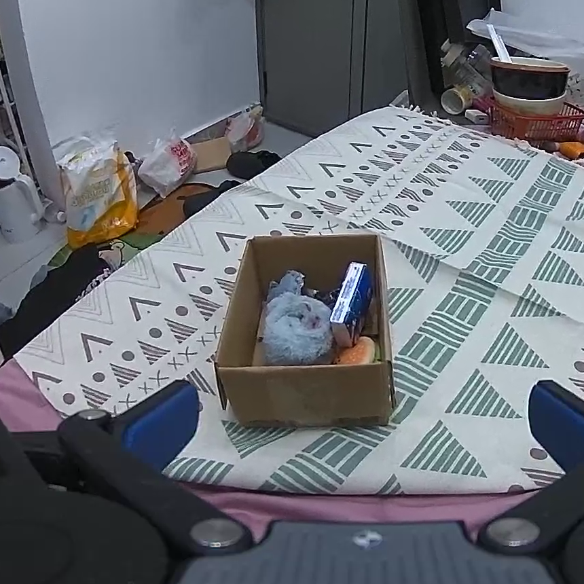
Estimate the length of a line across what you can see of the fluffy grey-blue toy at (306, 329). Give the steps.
True size ≈ 6.7 cm
Edge pixels: (263, 329), (330, 329)
Size in pixels = 330 − 263 = 67 px
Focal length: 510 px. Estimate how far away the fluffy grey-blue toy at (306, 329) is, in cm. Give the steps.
Depth = focal length × true size / size in pixels = 510 × 6.7 / 67 = 51.0 cm
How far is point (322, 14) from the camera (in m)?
1.596
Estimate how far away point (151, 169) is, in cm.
151.5
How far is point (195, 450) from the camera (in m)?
0.435
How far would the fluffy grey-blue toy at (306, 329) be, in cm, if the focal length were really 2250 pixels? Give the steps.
Depth = focal length × true size / size in pixels = 2250 × 6.7 / 67 = 225.0 cm
